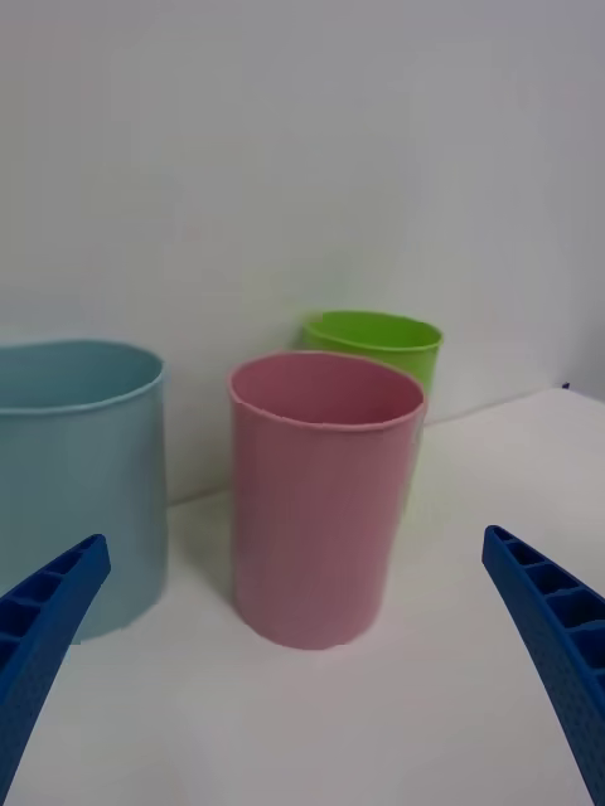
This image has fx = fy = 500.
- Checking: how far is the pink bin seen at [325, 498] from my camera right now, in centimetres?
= 36.6
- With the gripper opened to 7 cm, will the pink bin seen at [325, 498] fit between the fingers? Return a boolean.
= False
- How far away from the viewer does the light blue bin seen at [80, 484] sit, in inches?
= 14.5
